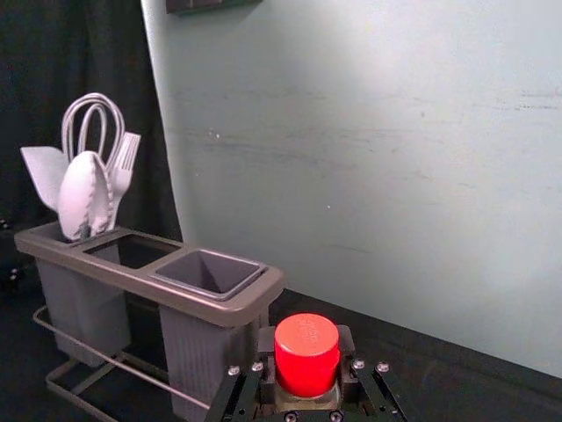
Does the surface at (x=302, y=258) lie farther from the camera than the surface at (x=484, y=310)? Yes.
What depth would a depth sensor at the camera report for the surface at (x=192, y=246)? Approximately 269 millimeters.
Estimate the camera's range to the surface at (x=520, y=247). Approximately 598 millimeters.
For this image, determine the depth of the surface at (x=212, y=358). Approximately 222 millimeters.
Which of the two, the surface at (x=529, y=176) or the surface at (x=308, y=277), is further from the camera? The surface at (x=308, y=277).
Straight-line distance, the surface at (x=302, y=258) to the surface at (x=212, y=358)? Approximately 639 millimeters.
